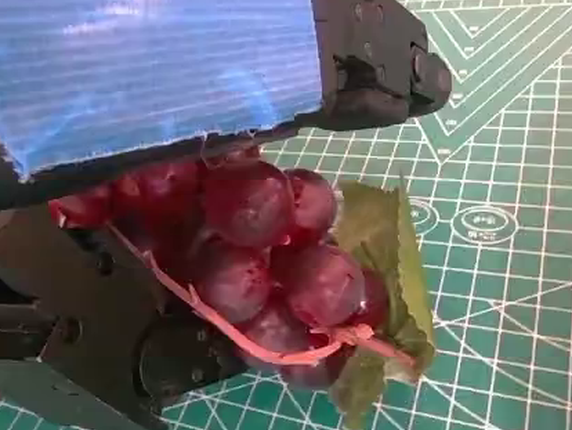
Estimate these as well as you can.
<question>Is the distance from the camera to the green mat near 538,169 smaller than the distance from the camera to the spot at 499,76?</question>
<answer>Yes.</answer>
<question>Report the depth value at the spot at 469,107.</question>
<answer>I'd estimate 21.8 cm.</answer>
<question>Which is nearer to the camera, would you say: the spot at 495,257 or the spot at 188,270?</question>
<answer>That would be the spot at 188,270.</answer>
